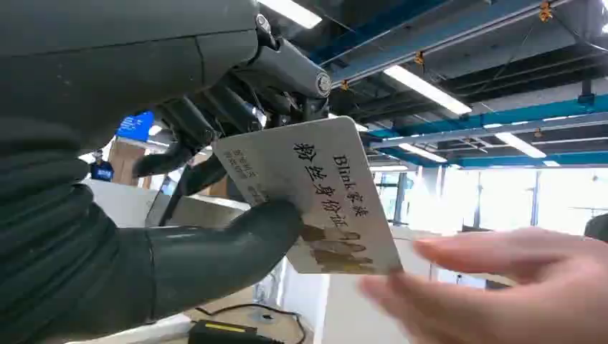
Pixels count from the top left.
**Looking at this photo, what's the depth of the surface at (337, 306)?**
35.9 centimeters.

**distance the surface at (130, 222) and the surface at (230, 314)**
97.0 centimeters.

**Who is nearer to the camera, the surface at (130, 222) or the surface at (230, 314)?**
The surface at (230, 314).

